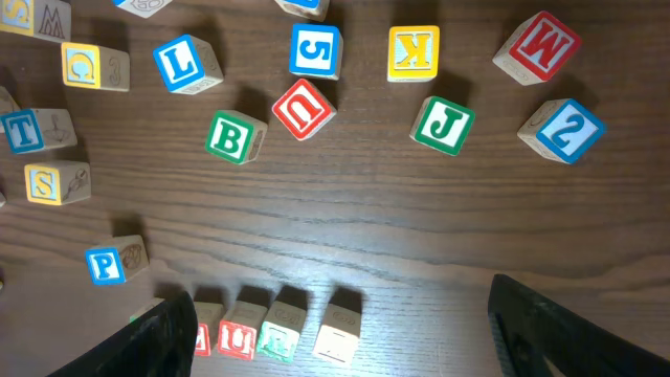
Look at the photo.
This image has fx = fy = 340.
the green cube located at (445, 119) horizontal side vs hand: right
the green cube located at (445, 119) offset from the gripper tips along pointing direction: 5in
